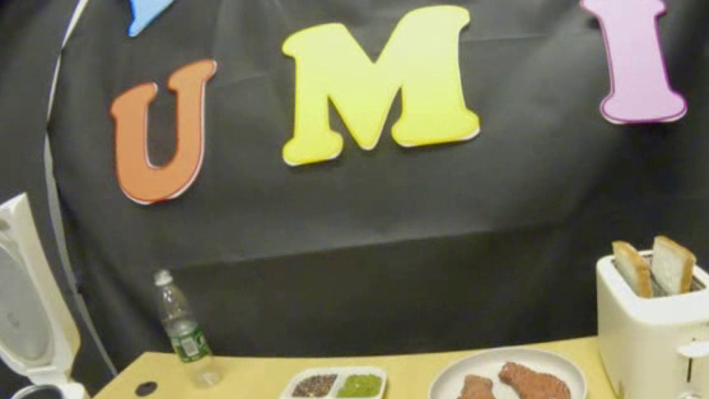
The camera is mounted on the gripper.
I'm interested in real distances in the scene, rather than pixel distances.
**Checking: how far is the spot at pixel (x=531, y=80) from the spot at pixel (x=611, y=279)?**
Estimated: 430mm.

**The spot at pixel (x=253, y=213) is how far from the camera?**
That's 772mm.

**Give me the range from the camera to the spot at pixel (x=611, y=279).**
Estimated at 385mm.

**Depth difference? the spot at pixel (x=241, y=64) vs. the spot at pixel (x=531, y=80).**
by 139mm

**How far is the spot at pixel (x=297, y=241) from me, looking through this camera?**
The depth is 751mm.

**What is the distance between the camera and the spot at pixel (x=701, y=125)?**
Maybe 540mm.

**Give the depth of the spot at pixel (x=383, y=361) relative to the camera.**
It's 612mm away.

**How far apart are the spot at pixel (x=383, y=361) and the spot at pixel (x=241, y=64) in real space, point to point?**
roughly 686mm

